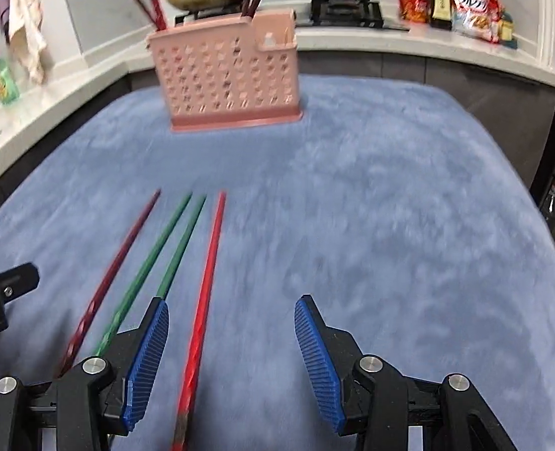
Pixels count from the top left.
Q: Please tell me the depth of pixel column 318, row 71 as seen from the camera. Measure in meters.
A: approx. 0.704 m
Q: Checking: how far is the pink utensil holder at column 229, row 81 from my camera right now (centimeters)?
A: approx. 35.7 cm
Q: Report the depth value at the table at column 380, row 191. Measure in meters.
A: approx. 0.284 m
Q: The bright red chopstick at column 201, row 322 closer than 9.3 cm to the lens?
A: no
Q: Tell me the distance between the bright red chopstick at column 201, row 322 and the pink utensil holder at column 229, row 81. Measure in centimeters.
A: approx. 29.5 cm
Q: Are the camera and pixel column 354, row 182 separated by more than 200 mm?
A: yes
